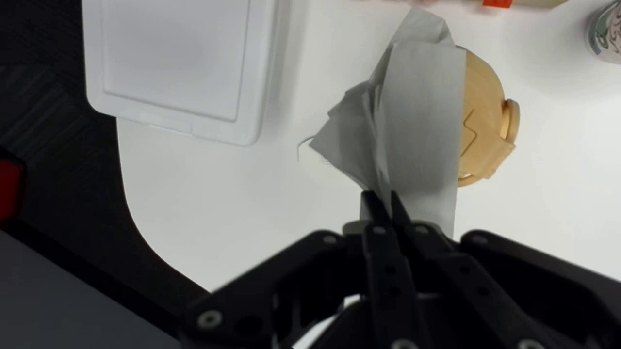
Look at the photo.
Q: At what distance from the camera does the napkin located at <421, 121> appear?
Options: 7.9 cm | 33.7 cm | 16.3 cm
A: 16.3 cm
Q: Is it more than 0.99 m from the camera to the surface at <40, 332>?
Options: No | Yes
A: Yes
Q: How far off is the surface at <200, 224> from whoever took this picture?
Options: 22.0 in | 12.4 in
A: 22.0 in
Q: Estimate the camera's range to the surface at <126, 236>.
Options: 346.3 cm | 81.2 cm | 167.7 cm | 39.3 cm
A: 167.7 cm
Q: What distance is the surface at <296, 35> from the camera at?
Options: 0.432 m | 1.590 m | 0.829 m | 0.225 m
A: 0.432 m
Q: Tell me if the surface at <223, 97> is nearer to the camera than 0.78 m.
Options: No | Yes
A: Yes
